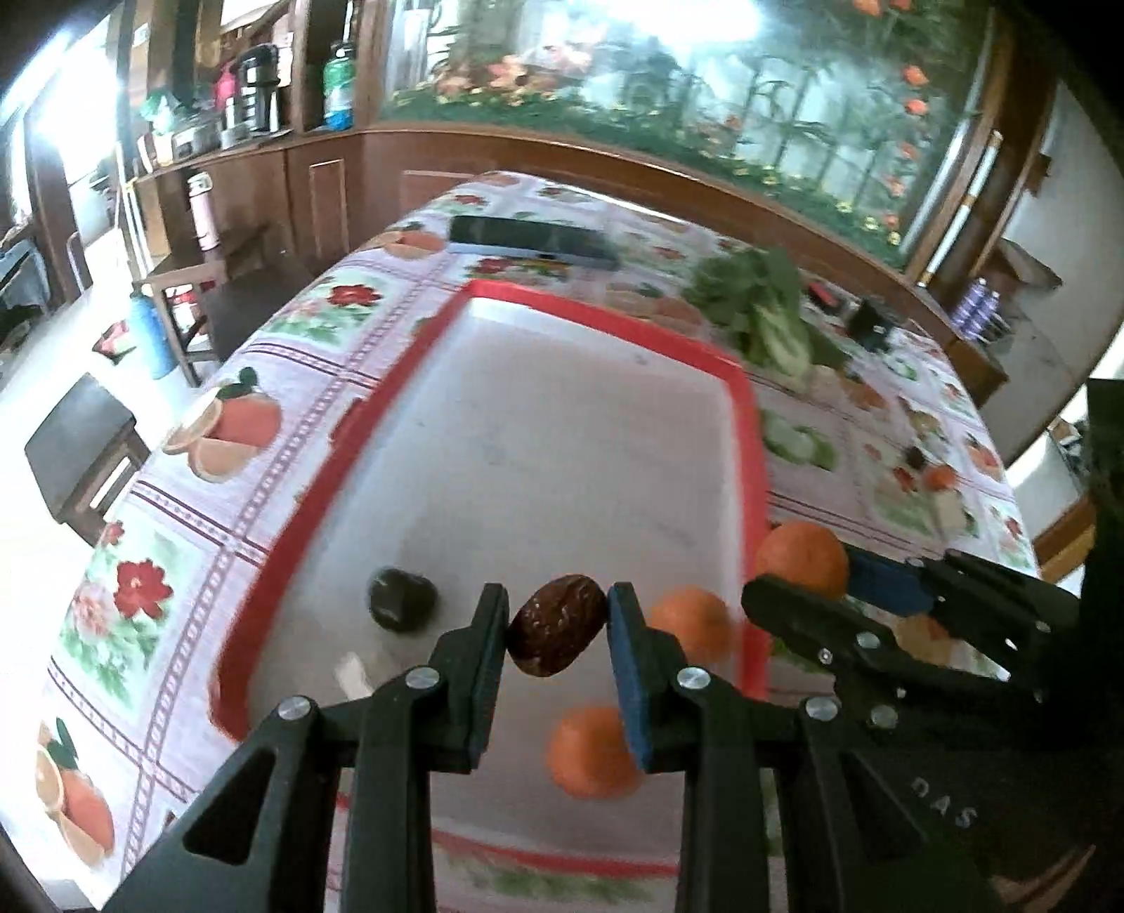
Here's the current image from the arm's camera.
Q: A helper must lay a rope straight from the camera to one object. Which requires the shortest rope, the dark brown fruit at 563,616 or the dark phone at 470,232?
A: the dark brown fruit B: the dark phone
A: A
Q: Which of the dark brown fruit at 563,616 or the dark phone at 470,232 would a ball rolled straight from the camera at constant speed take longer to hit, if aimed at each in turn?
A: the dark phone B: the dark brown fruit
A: A
